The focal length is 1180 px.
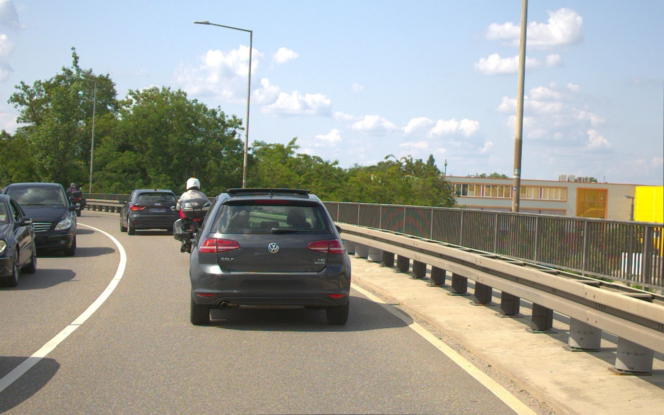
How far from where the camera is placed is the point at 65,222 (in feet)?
81.3

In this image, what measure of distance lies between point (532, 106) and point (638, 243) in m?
6.90

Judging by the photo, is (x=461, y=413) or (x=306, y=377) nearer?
(x=461, y=413)

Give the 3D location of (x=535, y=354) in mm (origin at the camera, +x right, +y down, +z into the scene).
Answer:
(1836, 1336, 10556)

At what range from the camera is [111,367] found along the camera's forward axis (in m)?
10.1

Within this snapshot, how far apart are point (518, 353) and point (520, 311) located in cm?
233

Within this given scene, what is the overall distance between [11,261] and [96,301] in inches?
87.0

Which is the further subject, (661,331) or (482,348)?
(482,348)

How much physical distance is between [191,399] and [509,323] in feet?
16.7

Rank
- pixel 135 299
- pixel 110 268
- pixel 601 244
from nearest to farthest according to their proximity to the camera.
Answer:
pixel 135 299 → pixel 601 244 → pixel 110 268

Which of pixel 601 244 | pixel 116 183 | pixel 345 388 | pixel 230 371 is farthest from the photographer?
pixel 116 183

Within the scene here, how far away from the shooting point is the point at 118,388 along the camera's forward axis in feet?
29.8

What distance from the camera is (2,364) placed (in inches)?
403

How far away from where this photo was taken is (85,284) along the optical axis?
18.4m

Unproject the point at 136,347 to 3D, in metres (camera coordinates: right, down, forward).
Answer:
(-1.85, 1.37, 11.34)

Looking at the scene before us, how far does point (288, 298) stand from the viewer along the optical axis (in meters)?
11.7

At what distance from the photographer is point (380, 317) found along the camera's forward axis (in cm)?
1409

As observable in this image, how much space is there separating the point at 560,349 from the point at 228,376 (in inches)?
123

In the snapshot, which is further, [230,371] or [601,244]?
[601,244]

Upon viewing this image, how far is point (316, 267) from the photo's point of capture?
11842 mm

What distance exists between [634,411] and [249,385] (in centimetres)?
297

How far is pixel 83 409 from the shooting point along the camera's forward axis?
830cm

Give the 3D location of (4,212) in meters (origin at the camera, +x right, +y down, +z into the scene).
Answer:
(-5.26, 0.15, 19.15)
